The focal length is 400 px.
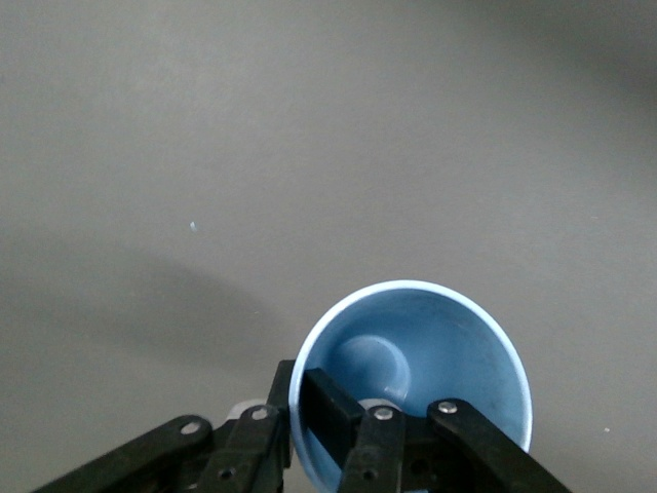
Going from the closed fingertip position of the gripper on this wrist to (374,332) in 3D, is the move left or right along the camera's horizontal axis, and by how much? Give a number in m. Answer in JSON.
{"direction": "right", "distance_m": 0.033}

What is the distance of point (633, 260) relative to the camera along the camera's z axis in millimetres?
372

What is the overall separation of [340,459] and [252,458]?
0.80 inches

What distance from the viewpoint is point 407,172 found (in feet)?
1.15

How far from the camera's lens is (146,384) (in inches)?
13.43

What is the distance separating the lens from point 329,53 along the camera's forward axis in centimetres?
33.9

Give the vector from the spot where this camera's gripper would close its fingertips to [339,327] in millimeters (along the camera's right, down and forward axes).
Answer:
(14, -29, 11)

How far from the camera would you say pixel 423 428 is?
0.11 meters

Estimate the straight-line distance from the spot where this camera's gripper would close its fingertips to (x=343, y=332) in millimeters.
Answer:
43

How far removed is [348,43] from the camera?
1.116 ft

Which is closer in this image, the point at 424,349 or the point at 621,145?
the point at 424,349

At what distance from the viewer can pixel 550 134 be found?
0.36m

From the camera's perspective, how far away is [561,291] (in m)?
0.37

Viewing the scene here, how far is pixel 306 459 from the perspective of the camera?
0.13m

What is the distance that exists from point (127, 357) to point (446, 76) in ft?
1.21

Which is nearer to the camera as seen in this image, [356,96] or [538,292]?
[356,96]

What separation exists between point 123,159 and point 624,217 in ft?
1.48

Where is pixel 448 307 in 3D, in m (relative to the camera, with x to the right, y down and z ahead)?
(0.046, 0.022, 0.158)

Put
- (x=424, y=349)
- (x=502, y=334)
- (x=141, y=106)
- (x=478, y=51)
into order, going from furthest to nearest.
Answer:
1. (x=478, y=51)
2. (x=141, y=106)
3. (x=424, y=349)
4. (x=502, y=334)

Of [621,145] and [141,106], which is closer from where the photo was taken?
[141,106]

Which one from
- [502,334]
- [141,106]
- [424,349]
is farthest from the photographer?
[141,106]

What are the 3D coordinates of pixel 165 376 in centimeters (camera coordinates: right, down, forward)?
(-14.4, 10.9, 34.2)

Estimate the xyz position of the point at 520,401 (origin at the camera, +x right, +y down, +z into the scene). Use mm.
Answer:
(68, 54, 142)

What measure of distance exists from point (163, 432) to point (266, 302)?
0.24 meters

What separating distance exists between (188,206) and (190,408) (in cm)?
17.5

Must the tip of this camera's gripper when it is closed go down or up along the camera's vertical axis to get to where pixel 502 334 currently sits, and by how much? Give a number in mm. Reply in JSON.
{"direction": "up", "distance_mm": 32}

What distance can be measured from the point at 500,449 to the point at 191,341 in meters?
0.30
